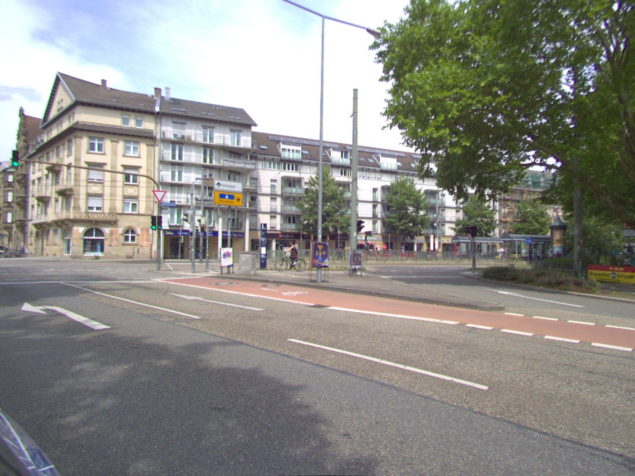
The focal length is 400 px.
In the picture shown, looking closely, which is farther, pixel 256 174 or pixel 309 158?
pixel 309 158

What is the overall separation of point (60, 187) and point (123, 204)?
7493 millimetres

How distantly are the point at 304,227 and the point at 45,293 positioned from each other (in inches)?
1858

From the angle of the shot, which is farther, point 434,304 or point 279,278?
point 279,278

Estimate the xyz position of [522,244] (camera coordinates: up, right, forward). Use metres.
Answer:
(-0.79, 24.81, 47.11)

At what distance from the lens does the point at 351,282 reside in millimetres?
15666

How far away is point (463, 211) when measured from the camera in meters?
72.2

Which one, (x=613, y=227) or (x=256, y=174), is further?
(x=256, y=174)

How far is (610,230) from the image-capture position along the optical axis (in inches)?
1295

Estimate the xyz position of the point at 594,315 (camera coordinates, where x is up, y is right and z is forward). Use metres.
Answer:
(-1.76, 6.48, 9.07)

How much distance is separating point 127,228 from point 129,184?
5469mm

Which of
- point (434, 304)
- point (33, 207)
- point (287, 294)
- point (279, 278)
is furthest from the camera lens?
point (33, 207)

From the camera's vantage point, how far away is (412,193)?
2504 inches

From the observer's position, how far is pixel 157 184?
5216 centimetres

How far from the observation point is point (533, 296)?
43.2 ft

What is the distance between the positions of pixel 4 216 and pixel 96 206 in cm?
3718

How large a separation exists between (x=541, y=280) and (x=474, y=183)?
13.0m

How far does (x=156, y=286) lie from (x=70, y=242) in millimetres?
41944

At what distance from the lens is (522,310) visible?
31.4 ft

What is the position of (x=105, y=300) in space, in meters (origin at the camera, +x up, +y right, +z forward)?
(-1.61, -5.60, 10.67)

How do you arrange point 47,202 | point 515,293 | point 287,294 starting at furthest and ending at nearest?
point 47,202, point 515,293, point 287,294

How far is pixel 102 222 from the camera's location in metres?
49.0

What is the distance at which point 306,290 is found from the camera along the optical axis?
533 inches
